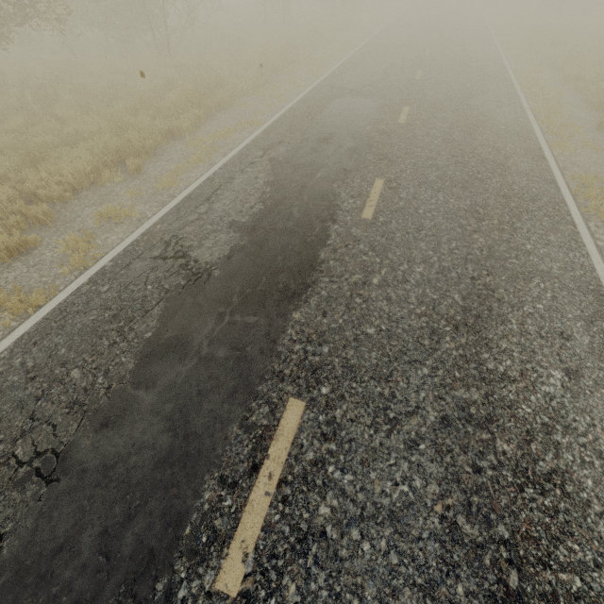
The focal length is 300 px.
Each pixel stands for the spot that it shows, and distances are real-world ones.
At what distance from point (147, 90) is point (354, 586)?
13989mm

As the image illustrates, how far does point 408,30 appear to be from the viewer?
19.8 m

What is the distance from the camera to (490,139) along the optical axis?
7.77 meters

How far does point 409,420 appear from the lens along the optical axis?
296 cm

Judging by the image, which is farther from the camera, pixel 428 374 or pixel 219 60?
pixel 219 60

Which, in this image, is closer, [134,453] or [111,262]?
[134,453]

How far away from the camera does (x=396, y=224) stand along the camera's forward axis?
16.9 feet

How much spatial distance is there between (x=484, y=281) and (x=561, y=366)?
4.52 ft

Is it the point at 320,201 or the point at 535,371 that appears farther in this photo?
the point at 320,201

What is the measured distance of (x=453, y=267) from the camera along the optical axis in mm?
4449

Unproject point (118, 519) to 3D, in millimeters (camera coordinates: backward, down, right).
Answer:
(-2428, 1749, -1476)

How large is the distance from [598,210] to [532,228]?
82.2 inches

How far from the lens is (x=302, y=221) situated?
17.1 ft

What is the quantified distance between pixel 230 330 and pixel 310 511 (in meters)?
2.04

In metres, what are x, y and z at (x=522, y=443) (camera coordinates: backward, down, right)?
(-2.85, 1.33, 2.08)

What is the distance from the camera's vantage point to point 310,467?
8.76 ft

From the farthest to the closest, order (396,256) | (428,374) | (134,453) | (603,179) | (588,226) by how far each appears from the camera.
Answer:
(603,179) → (588,226) → (396,256) → (428,374) → (134,453)

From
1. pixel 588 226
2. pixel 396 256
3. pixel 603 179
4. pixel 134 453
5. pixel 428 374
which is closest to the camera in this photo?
pixel 134 453

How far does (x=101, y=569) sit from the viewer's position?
2.23m

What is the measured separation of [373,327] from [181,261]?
9.79 feet

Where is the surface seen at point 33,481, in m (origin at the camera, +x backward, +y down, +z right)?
(-2.62, 1.56, -2.33)

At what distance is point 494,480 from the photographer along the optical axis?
8.65ft

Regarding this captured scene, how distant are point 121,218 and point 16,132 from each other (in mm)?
5967
